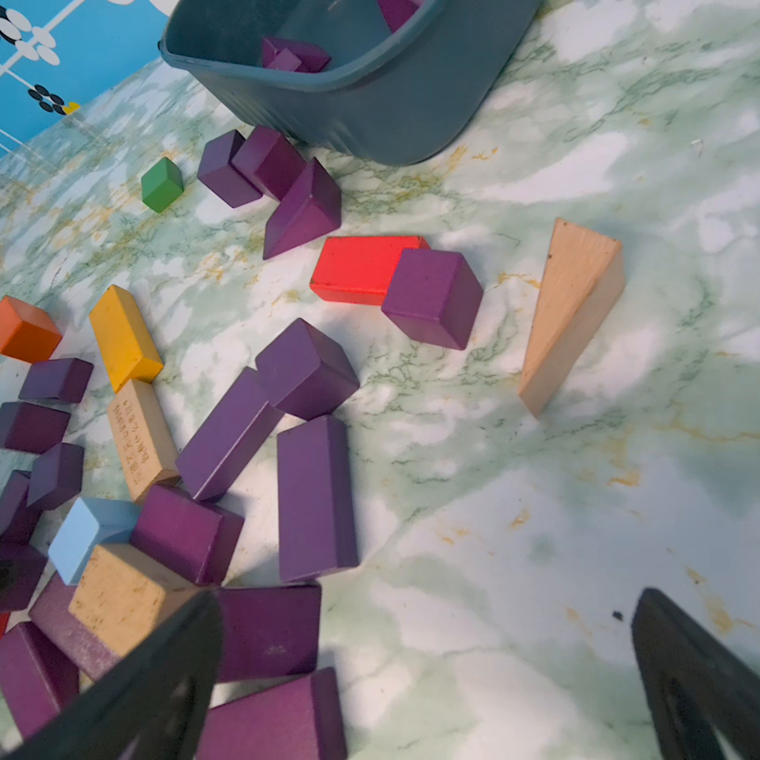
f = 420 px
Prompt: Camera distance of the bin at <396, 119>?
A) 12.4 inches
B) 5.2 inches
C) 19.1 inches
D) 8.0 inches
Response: D

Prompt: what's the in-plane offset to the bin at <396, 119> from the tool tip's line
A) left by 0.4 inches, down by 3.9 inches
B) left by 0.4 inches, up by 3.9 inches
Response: B

